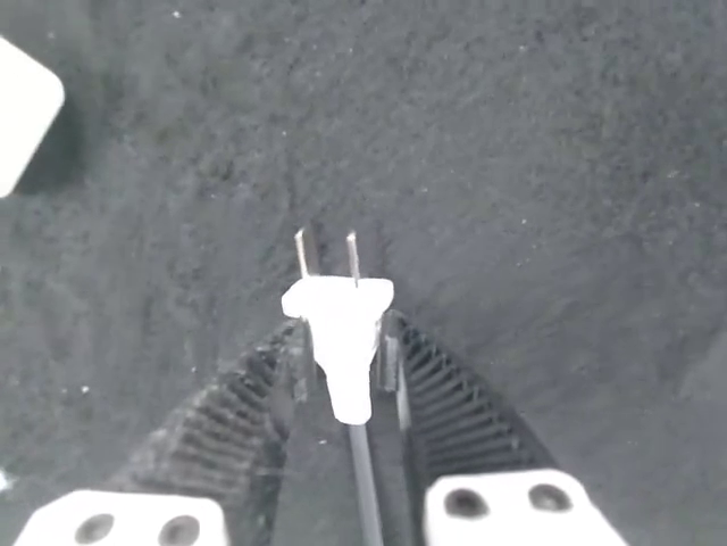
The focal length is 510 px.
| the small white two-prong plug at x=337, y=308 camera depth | 12cm |
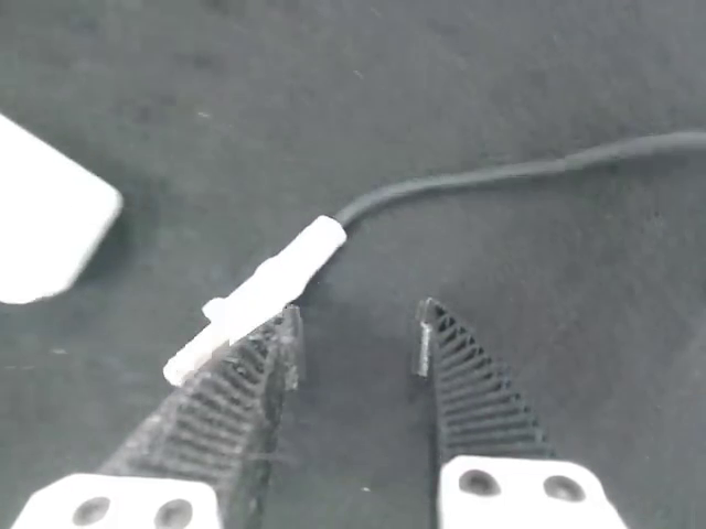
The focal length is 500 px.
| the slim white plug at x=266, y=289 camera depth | 13cm |
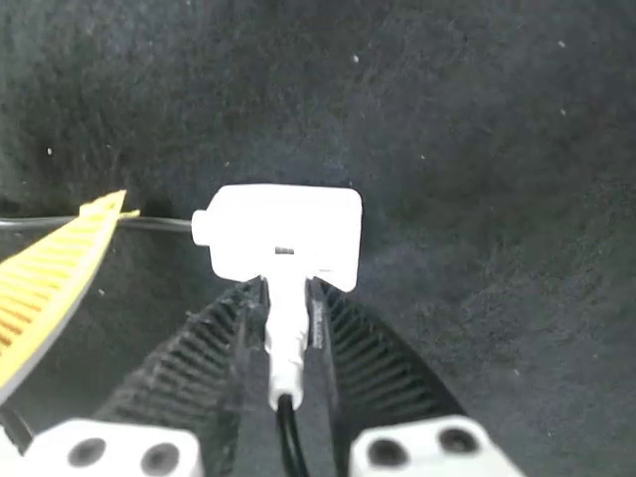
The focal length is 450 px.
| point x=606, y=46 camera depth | 12cm |
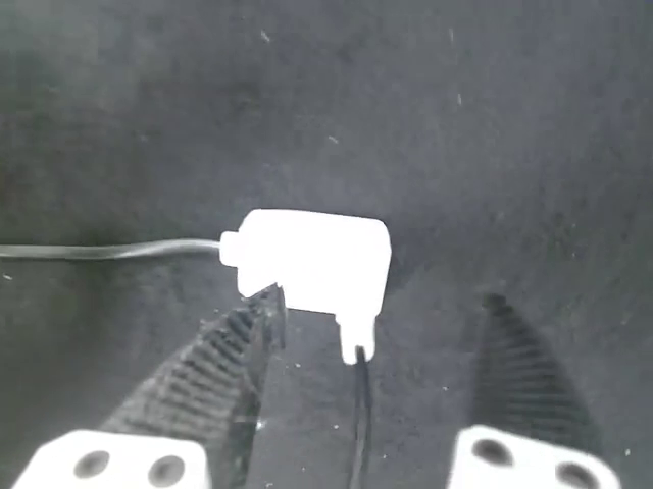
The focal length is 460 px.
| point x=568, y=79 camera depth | 15cm |
